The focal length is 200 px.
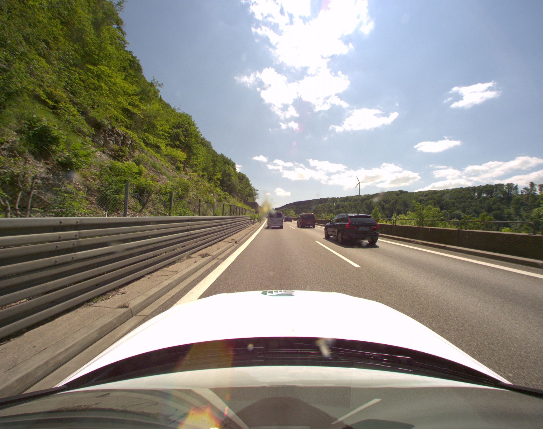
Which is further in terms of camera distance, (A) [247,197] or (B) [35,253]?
(A) [247,197]

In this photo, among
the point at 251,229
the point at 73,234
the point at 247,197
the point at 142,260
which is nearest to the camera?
the point at 73,234

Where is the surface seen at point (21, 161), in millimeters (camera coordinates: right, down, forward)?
(-5435, -1094, 4344)

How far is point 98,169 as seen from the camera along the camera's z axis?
318 inches

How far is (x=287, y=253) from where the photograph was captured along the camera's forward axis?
8.10 metres

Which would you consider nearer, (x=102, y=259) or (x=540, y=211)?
(x=102, y=259)

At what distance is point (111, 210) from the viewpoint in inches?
266

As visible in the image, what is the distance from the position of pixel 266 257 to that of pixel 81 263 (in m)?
5.02

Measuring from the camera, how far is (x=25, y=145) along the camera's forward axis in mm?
4933

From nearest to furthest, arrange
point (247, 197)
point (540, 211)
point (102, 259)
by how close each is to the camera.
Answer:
point (102, 259) < point (540, 211) < point (247, 197)

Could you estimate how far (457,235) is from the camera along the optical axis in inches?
351

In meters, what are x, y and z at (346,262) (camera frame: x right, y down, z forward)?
(2.23, 1.53, 6.36)

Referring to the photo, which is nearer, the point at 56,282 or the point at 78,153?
the point at 56,282

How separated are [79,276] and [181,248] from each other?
4163mm

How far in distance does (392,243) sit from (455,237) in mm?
2521

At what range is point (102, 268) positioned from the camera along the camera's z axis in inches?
137

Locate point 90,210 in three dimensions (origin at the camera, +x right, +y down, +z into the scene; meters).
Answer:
(-4.51, -0.07, 4.97)

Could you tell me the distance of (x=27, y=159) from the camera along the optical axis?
488 centimetres

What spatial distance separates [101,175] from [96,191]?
1.81 ft

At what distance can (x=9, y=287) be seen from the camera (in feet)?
7.53

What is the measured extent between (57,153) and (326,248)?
960 cm

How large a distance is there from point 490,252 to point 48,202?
13454 mm

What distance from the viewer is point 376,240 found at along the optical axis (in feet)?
34.1
